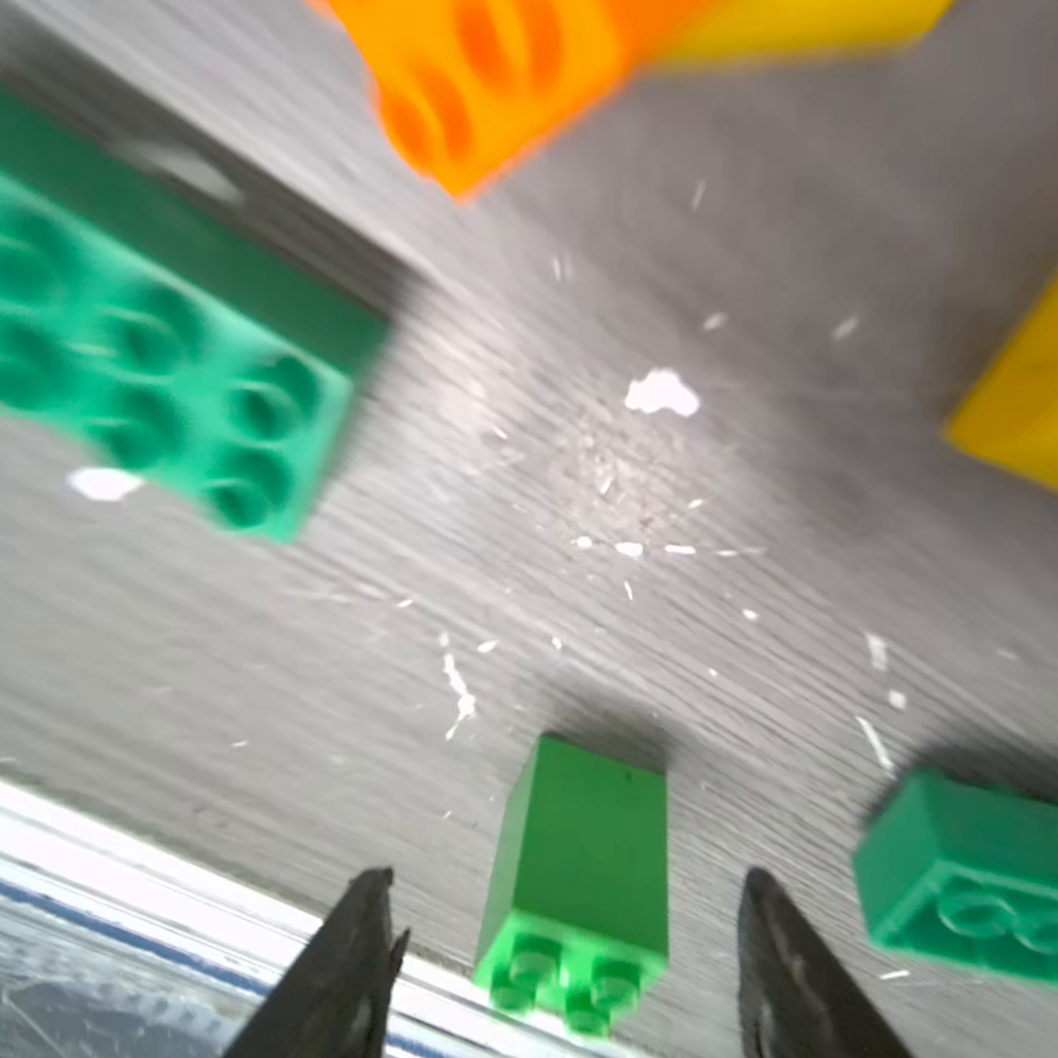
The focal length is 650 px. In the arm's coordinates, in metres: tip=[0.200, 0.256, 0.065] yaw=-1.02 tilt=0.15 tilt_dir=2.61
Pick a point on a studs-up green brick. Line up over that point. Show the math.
Studs-up green brick: pixel (28, 264)
Going straight down, the gripper lands at: (611, 653)
Error right in the picture ≈ -0.079 m
Error up in the picture ≈ 0.076 m
Picture right, in the arm's axes = (cos(yaw), sin(yaw)) = (cos(-1.02), sin(-1.02)) = (0.523, -0.852)
Picture up, in the arm's axes = (-sin(yaw), cos(yaw)) = (0.852, 0.523)
Move = error right * picture right + error up * picture up = -0.079 * (0.523, -0.852) + 0.076 * (0.852, 0.523) = (0.023, 0.107) m
Target = tip + move = (0.200, 0.256) + (0.023, 0.107) = (0.223, 0.363) m
Distance to move = sqrt(0.023^2 + 0.107^2) = 0.109 m
Lined up before moving (within 0.02 m)? 0.109 >= 0.02, so no
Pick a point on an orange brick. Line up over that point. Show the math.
Orange brick: pixel (495, 29)
Going straight down, the gripper lands at: (611, 653)
Error right in the picture ≈ -0.010 m
Error up in the picture ≈ 0.098 m
Picture right, in the arm's axes = (cos(yaw), sin(yaw)) = (cos(-1.02), sin(-1.02)) = (0.523, -0.852)
Picture up, in the arm's axes = (-sin(yaw), cos(yaw)) = (0.852, 0.523)
Move = error right * picture right + error up * picture up = -0.010 * (0.523, -0.852) + 0.098 * (0.852, 0.523) = (0.078, 0.060) m
Target = tip + move = (0.200, 0.256) + (0.078, 0.060) = (0.278, 0.316) m
Distance to move = sqrt(0.078^2 + 0.060^2) = 0.098 m
Lined up before moving (within 0.02 m)? 0.098 >= 0.02, so no
